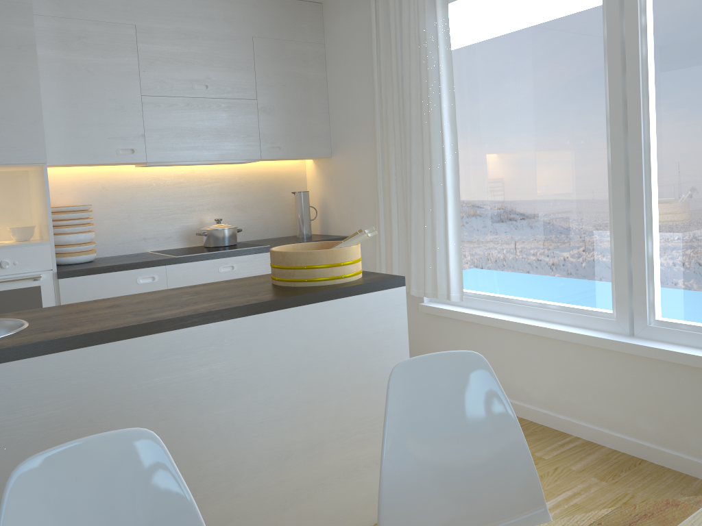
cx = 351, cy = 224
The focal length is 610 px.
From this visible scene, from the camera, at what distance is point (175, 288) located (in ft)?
8.16

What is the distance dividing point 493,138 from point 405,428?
2328 millimetres

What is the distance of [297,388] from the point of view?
2.16 m

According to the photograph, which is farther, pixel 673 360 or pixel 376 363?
pixel 673 360

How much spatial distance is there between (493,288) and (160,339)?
2.20 metres

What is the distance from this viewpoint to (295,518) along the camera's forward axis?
2.17 m

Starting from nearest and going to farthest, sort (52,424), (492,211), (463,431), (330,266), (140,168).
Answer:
(463,431) < (52,424) < (330,266) < (492,211) < (140,168)

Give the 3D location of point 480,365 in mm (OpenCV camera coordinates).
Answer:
(327, 354, 1527)

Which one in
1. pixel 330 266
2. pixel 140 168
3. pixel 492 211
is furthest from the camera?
pixel 140 168

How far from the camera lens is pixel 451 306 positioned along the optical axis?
374 cm

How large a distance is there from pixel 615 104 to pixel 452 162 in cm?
99

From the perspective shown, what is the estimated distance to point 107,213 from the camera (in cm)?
406

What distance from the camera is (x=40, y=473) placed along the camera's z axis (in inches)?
41.4

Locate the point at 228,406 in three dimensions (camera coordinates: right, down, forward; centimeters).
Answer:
(-40, 60, 201)

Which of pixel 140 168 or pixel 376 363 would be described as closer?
pixel 376 363

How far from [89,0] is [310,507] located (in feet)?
10.1

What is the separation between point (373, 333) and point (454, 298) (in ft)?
4.26

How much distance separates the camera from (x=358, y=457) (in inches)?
91.4

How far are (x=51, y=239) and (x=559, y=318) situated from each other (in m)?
2.77

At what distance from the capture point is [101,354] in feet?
5.81

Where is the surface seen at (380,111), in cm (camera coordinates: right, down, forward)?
(20, -75, 401)

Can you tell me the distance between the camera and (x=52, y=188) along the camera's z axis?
12.7ft

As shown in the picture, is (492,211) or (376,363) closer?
(376,363)
